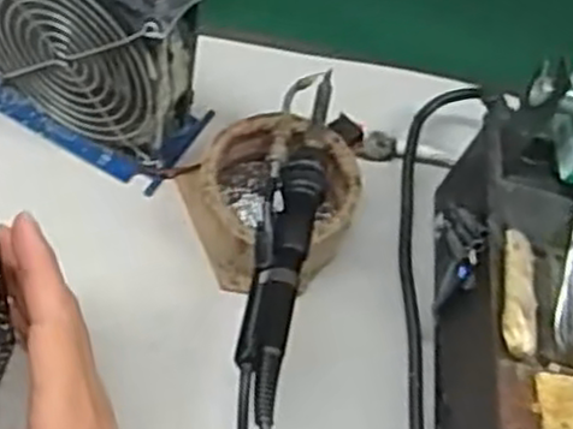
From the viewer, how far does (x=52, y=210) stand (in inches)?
18.33

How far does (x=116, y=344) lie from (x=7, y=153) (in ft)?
0.452

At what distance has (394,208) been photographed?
500mm

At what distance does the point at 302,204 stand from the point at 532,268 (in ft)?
0.359

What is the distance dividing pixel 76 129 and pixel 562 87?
0.858ft

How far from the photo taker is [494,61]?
0.589 m

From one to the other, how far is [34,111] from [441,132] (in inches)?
9.89

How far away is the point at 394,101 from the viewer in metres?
0.541

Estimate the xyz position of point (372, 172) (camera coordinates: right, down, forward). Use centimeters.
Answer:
(5.0, -2.5, 50.9)

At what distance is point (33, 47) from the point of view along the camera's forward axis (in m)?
0.442

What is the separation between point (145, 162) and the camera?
0.478m

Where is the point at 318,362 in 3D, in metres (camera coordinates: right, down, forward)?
(0.016, 0.077, 0.443)

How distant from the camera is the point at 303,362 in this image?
436mm

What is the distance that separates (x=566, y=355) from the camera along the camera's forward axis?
0.375 metres

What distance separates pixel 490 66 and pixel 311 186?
0.224 metres

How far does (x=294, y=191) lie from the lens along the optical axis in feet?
1.381

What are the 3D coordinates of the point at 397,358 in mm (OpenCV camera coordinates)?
(59, 78, 467)

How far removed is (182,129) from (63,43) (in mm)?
98

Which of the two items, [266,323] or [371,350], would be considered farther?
[371,350]

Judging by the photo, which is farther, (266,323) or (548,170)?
(548,170)
